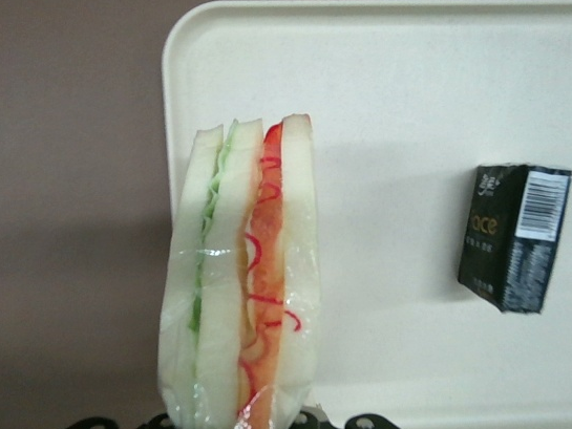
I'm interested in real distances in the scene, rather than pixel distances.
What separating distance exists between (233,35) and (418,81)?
113 mm

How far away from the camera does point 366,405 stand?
263mm

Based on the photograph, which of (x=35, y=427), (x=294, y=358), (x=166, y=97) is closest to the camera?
(x=294, y=358)

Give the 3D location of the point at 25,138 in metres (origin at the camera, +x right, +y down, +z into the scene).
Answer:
(-0.154, -0.045, 0.247)

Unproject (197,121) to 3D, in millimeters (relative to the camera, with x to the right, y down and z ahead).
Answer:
(-52, -55, 246)

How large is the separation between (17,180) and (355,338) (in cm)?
22.9

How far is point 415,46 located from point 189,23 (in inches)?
5.23

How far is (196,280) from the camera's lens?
11.7 centimetres

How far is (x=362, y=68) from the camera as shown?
244 millimetres

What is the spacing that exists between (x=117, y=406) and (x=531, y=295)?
0.259m

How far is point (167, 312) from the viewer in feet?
0.382

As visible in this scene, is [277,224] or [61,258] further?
[61,258]

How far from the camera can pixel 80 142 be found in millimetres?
247

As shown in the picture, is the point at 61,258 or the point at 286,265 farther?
the point at 61,258

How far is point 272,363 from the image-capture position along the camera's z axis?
0.344 feet

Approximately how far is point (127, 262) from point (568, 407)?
0.309 m

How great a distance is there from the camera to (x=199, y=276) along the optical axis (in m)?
0.117

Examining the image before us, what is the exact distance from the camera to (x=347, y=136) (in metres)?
0.248

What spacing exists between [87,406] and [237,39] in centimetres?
24.9

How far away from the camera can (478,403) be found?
0.867 feet

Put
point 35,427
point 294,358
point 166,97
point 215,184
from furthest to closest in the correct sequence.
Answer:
point 35,427 → point 166,97 → point 215,184 → point 294,358

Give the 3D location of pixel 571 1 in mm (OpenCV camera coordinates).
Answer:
(169, -126, 241)

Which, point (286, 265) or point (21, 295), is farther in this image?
point (21, 295)
